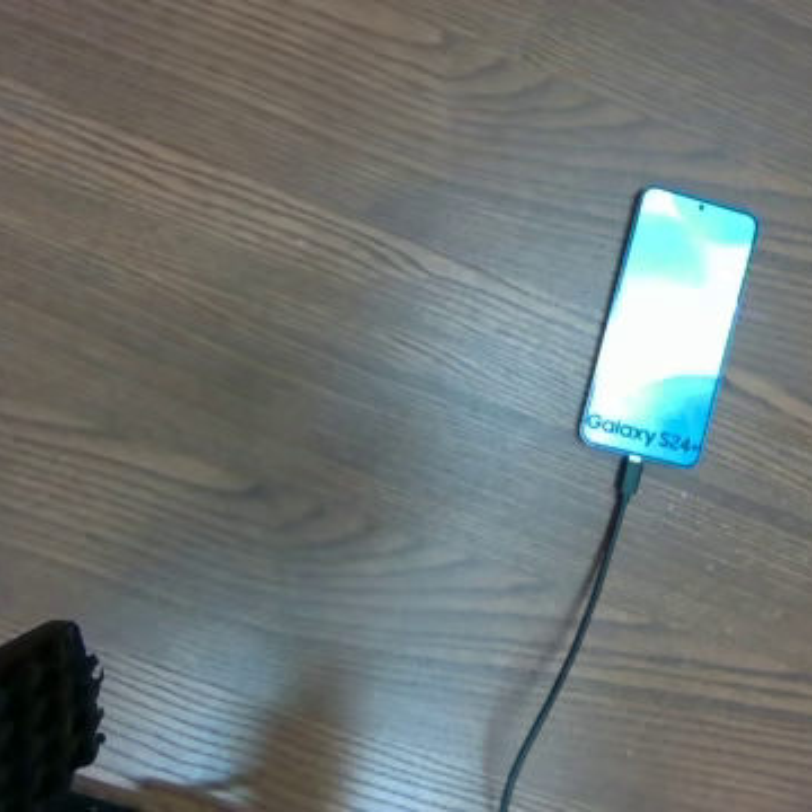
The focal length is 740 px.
| fingertips to the phone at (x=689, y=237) along approach axis | 362 mm |
| the phone horizontal side vs hand | Right |
